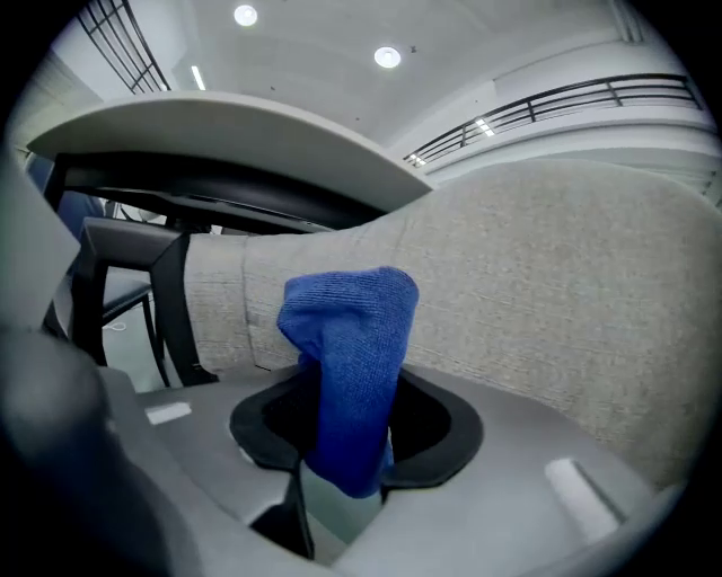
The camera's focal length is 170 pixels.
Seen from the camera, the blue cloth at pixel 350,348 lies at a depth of 5.7 centimetres.
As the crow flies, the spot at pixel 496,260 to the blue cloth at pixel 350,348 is 11.9 centimetres.
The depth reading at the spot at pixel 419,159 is 337.4 centimetres.
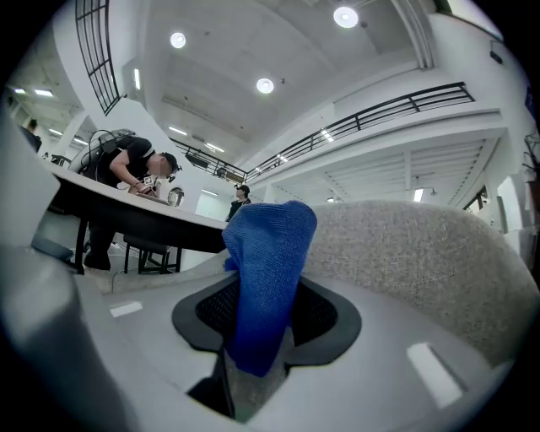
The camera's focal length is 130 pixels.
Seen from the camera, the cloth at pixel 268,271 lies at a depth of 5.7 centimetres.
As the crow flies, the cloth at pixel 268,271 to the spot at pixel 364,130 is 284.5 centimetres.
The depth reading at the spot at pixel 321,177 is 303.0 centimetres.
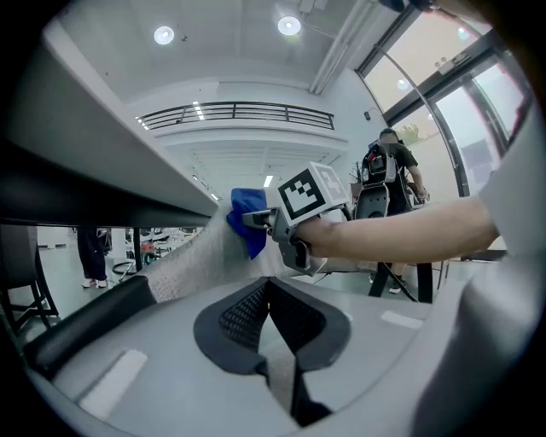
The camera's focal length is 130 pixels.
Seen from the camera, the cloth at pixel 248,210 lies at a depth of 26.5 centimetres.
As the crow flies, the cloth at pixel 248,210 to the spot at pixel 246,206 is 0.9 centimetres.
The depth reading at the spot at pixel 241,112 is 254.1 centimetres.
